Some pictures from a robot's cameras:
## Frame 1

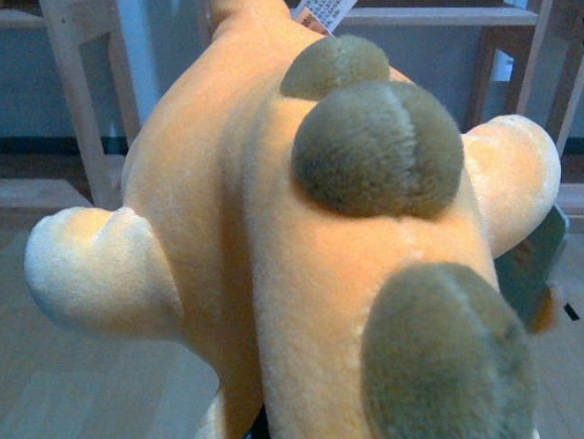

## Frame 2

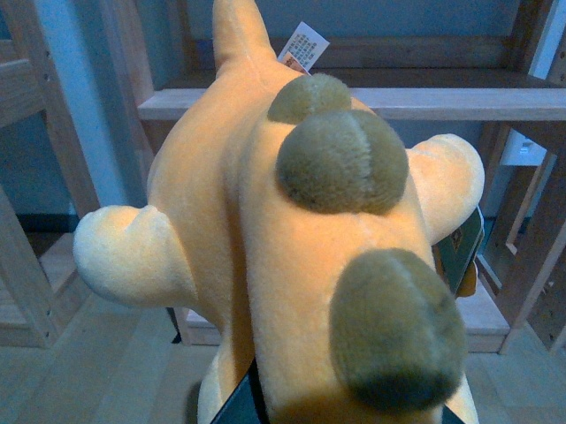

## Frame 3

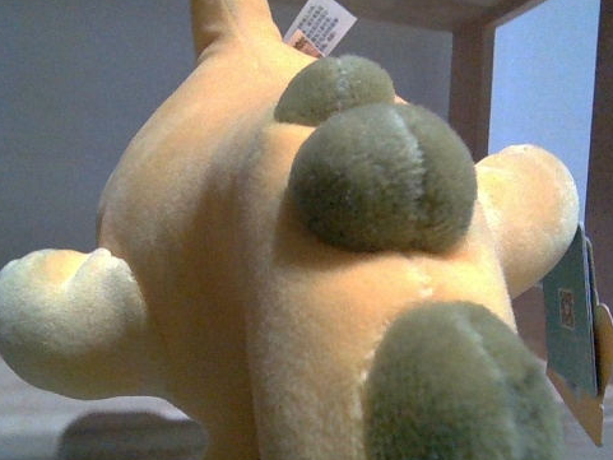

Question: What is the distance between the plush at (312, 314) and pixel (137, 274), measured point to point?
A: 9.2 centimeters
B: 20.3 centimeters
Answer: A

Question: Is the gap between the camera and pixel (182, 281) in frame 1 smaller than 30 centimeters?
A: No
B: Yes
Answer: B

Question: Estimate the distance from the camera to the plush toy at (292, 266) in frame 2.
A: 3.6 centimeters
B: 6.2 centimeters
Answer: B

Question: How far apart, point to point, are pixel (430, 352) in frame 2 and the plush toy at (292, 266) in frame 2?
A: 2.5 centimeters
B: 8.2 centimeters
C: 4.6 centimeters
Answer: A

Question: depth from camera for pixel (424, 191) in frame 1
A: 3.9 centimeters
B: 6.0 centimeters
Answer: B

